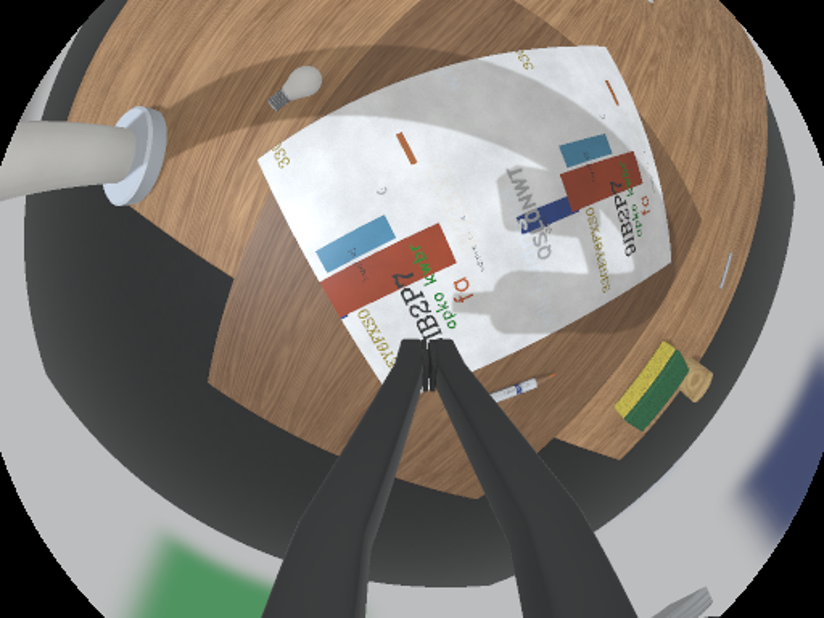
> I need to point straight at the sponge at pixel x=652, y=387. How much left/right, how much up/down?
245 millimeters right, then 85 millimeters down
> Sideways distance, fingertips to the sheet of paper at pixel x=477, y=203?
35 millimeters right
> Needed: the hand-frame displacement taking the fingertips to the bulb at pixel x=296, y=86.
75 millimeters left, then 145 millimeters up, then 47 millimeters forward
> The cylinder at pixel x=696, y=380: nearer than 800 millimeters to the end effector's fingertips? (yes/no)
Yes
